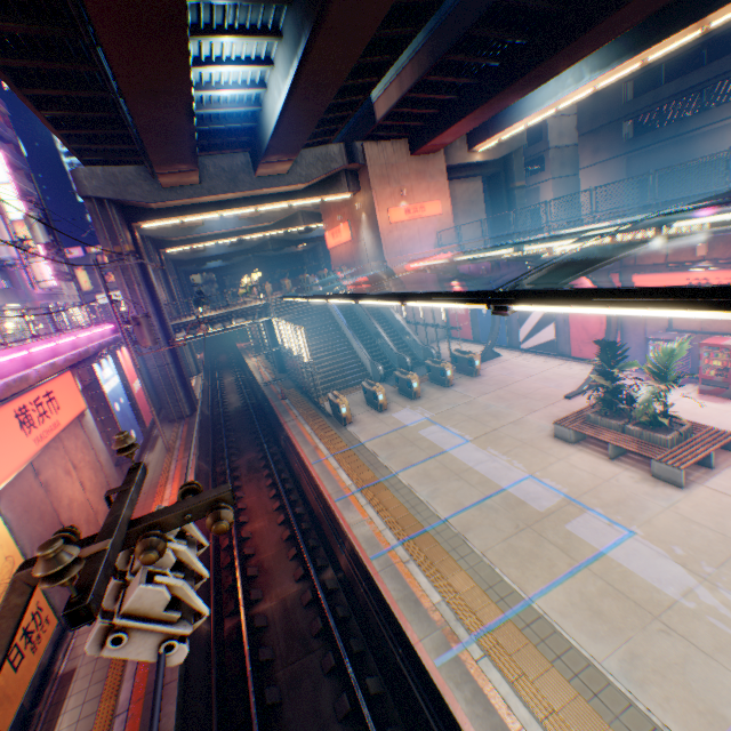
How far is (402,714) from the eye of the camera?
7.36 meters

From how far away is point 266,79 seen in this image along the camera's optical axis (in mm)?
15312

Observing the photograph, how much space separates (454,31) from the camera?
1549cm

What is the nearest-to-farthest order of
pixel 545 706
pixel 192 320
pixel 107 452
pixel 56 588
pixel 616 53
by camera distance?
pixel 545 706 → pixel 56 588 → pixel 107 452 → pixel 616 53 → pixel 192 320

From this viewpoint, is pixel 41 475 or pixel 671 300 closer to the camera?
pixel 671 300

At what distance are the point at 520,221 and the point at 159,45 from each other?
98.7ft

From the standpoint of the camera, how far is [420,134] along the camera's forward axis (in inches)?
972

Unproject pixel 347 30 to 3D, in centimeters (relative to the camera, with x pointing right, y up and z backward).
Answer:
(-52, 990, -1080)

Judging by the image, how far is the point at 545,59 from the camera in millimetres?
15797

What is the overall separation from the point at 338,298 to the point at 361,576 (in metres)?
7.42

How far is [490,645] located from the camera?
6895 millimetres

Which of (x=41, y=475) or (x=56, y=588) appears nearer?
(x=56, y=588)

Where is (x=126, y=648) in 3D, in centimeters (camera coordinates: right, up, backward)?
(-119, -140, -181)

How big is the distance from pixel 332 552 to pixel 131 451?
11.0 m

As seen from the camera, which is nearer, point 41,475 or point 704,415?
point 41,475

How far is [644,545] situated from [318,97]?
17964mm

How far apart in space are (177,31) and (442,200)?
2195 cm

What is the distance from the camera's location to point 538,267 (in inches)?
186

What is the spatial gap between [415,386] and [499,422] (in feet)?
16.1

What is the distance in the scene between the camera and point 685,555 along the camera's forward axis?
779 cm

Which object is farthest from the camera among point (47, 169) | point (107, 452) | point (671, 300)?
point (47, 169)

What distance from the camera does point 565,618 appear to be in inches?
278

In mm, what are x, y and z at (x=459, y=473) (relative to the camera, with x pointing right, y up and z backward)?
(3150, -3608, -12219)
